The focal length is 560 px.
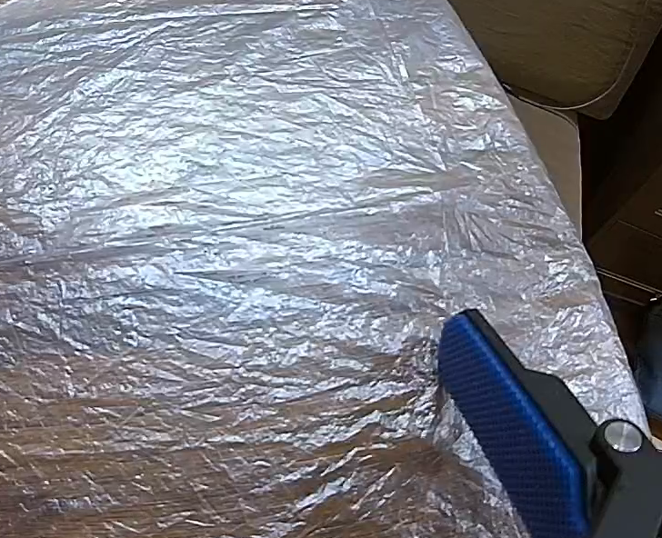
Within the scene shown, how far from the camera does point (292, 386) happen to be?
0.365 ft

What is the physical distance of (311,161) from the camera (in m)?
0.138

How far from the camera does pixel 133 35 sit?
0.150m

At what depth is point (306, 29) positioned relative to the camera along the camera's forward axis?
162 millimetres

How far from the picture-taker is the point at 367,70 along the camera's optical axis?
0.158 m

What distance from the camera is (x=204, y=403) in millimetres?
106

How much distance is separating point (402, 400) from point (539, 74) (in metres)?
0.859

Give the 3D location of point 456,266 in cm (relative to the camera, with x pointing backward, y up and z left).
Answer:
(-13.0, 0.0, -3.0)

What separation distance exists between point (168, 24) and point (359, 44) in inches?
2.35

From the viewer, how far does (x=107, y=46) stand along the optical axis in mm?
146

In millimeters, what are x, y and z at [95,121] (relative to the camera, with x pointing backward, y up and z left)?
(-133, 38, 61)

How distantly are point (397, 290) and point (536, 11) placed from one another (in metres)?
0.789

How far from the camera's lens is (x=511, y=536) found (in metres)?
0.103

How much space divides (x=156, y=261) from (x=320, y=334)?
39 mm

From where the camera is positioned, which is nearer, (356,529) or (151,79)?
(356,529)

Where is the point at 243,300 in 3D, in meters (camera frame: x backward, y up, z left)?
(-0.118, -0.007, 0.018)

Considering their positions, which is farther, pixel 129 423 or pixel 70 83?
pixel 70 83

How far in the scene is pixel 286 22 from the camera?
6.40 inches

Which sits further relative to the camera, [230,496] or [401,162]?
[401,162]

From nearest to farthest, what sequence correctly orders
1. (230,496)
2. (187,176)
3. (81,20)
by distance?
(230,496) → (187,176) → (81,20)

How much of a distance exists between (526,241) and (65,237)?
0.111 m

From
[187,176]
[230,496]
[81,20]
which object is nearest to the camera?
[230,496]

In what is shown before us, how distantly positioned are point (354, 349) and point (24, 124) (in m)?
0.101
